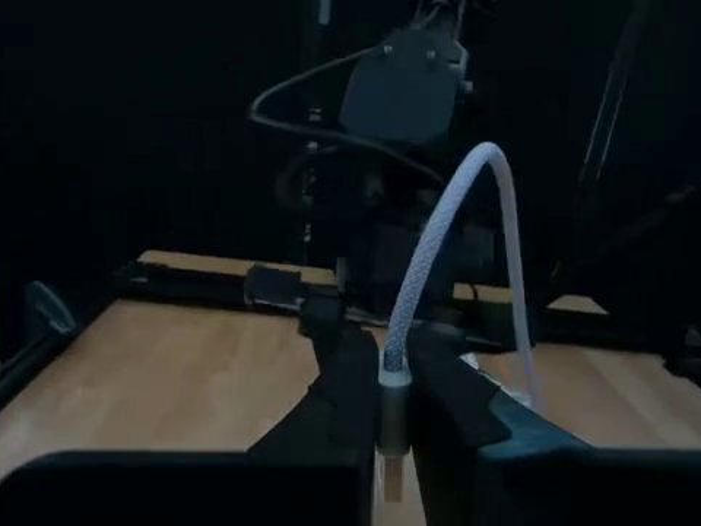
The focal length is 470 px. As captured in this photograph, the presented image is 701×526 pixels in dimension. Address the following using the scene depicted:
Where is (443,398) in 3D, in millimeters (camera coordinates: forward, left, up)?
(71, -14, -20)

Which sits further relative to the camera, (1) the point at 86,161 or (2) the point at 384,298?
(1) the point at 86,161

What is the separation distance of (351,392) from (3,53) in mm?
1410

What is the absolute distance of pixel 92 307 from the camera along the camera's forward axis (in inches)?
21.36

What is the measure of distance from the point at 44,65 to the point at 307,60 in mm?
630

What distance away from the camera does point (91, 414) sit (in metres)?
0.391

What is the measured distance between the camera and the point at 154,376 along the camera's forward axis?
0.453 metres

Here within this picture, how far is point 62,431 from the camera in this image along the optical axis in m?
0.368

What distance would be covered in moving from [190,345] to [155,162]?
0.821 m

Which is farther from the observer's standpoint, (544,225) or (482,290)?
(544,225)

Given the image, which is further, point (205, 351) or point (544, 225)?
point (544, 225)

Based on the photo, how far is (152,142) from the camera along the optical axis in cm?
117.4

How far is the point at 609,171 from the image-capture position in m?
1.355

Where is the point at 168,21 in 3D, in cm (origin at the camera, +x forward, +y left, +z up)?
(111.3, 43.3, 57.5)

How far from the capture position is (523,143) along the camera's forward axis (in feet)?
4.247

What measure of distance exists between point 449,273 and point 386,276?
4.6cm

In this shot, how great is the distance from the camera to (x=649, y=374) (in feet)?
1.955
